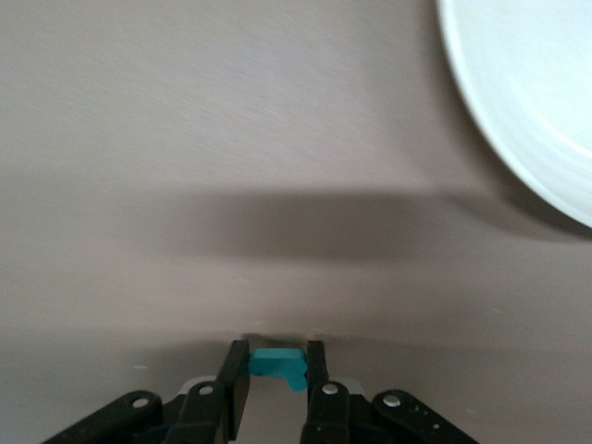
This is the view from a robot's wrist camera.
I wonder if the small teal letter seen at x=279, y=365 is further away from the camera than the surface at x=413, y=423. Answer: yes
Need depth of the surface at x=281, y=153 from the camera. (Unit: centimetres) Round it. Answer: 15 centimetres or so.
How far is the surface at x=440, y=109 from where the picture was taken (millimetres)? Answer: 145 millimetres.
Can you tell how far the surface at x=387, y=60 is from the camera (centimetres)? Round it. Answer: I'd say 14 centimetres.
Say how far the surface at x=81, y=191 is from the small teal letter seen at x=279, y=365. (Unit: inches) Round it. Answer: Close to 4 inches.
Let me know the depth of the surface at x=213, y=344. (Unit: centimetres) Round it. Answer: Close to 17 centimetres.
